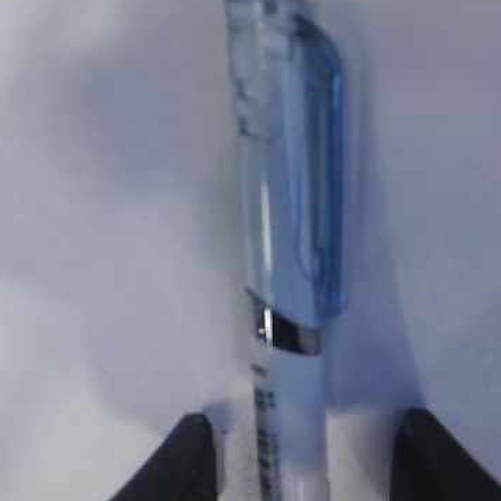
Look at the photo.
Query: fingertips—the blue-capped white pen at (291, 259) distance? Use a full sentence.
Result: The gap between the jaw tips and the blue-capped white pen at (291, 259) is about 1.4 in.
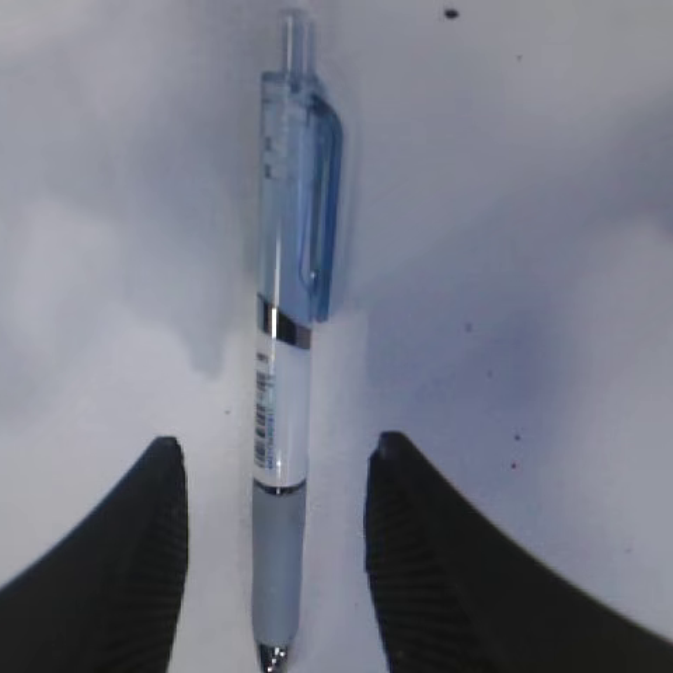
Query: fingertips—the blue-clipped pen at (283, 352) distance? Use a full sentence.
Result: The gap between the jaw tips and the blue-clipped pen at (283, 352) is about 0.9 in.
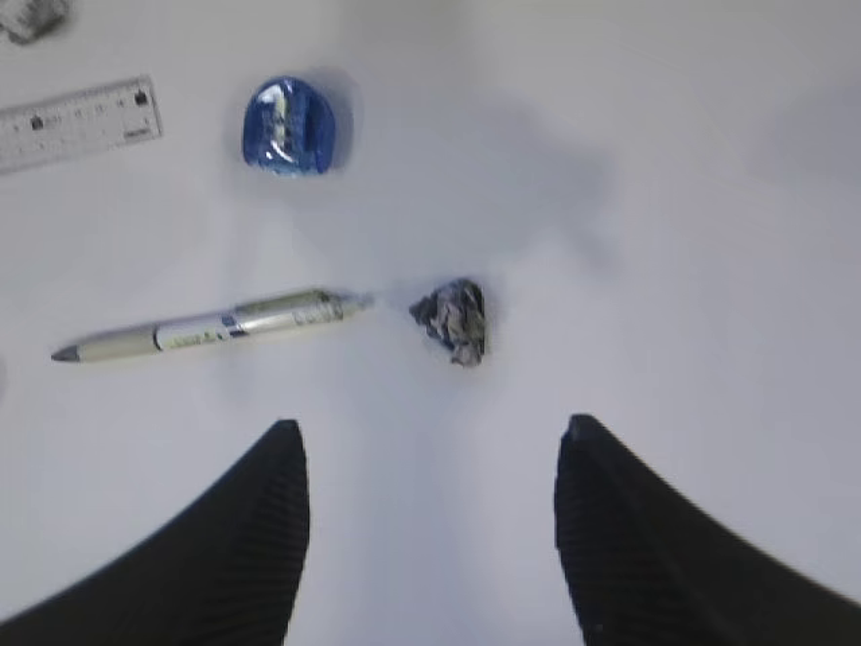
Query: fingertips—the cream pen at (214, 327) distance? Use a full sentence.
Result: The gap between the jaw tips and the cream pen at (214, 327) is about 7.7 in.
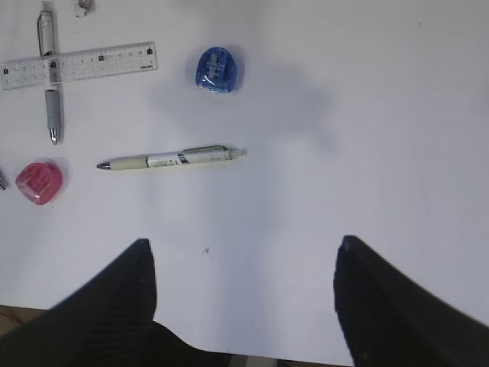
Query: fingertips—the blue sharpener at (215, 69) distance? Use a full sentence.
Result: The gap between the jaw tips and the blue sharpener at (215, 69) is about 10.4 in.
